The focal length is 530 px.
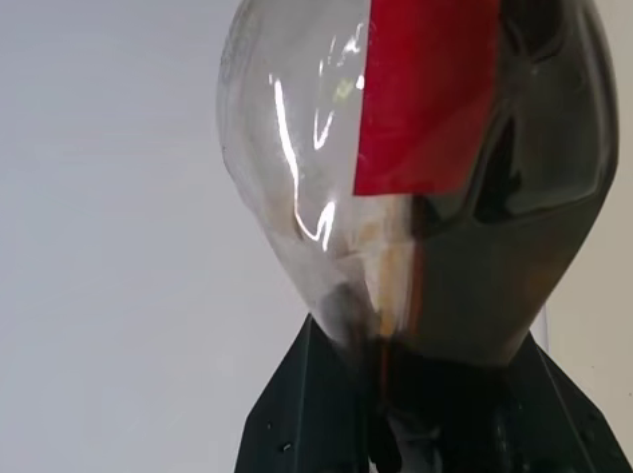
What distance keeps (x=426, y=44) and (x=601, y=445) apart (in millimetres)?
52

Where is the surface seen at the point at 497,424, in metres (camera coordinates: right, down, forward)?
(0.022, 0.023, 0.064)

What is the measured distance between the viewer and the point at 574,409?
64 millimetres

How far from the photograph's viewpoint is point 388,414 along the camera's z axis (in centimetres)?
6.8

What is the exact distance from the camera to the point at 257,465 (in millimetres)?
61

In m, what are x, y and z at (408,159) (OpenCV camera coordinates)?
(0.011, -0.009, 0.065)

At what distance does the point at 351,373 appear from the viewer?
0.222 ft

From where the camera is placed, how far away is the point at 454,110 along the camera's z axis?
0.206ft

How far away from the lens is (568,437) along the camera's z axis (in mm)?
61

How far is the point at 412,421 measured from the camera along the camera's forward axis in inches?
2.69

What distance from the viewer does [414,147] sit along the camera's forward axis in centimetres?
6.4

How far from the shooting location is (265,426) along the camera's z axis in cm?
6.4

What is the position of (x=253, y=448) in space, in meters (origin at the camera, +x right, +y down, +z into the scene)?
(-0.007, 0.025, 0.062)
